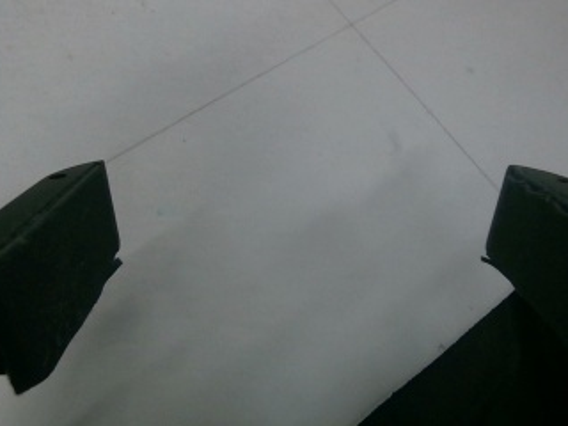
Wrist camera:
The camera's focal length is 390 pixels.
how far away is the point at (256, 265) from the camera in this shot
[A] 5.7 cm [B] 11.4 cm [C] 22.9 cm [D] 45.7 cm
B

how far away is the point at (96, 151) from the camera in this shot
[A] 2.8 cm [B] 5.8 cm [C] 12.0 cm [D] 1.3 cm
C

how far away is the point at (327, 116) from the camera in this shot
[A] 13.3 cm [B] 27.9 cm
A

how far away is the point at (70, 39) from the camera in this shot
[A] 7.2 cm [B] 13.2 cm
B

